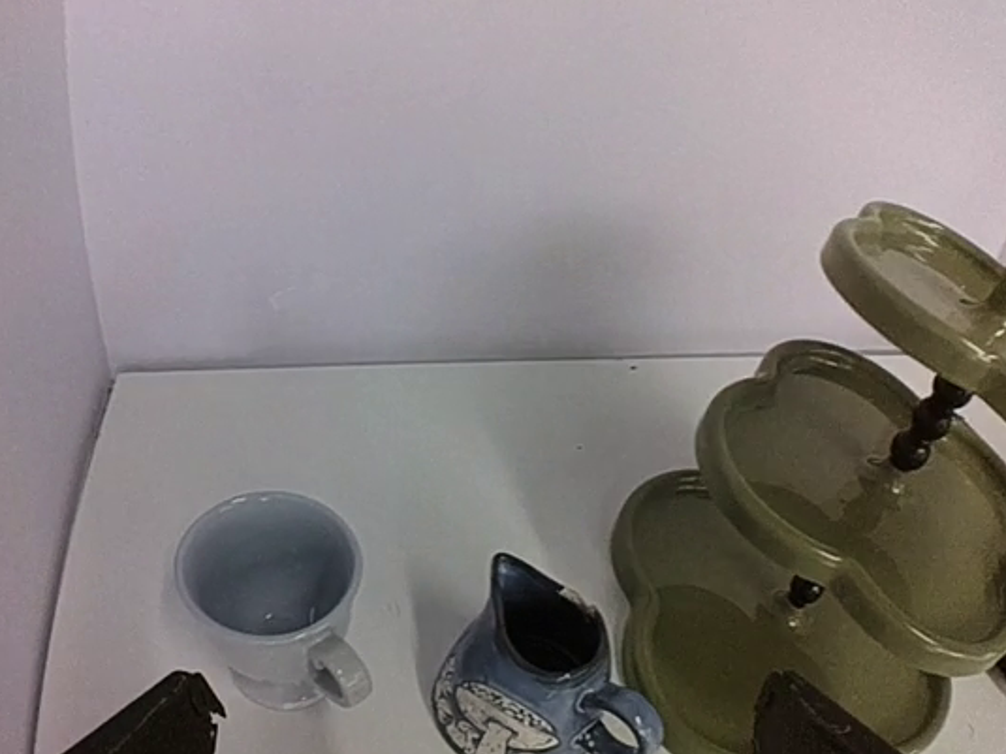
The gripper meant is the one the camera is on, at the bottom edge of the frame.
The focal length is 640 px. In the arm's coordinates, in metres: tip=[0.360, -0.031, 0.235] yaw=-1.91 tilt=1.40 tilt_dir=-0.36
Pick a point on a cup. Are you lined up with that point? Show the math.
Cup: pixel (269, 563)
Spot straight below the gripper: below the image
Error right in the image ≈ -0.090 m
Error up in the image ≈ 0.155 m
Image right, in the arm's axes = (cos(yaw), sin(yaw)) = (cos(-1.91), sin(-1.91)) = (-0.333, -0.943)
Image up, in the arm's axes = (-sin(yaw), cos(yaw)) = (0.943, -0.333)
Move = error right × image right + error up × image up = -0.090 × (-0.333, -0.943) + 0.155 × (0.943, -0.333) = (0.176, 0.033) m
Target = tip + move = (0.360, -0.031) + (0.176, 0.033) = (0.536, 0.002) m
Length of the move = √(0.176² + 0.033²) = 0.179 m
Lined up (within 0.02 m)? 0.179 ≥ 0.02, so no
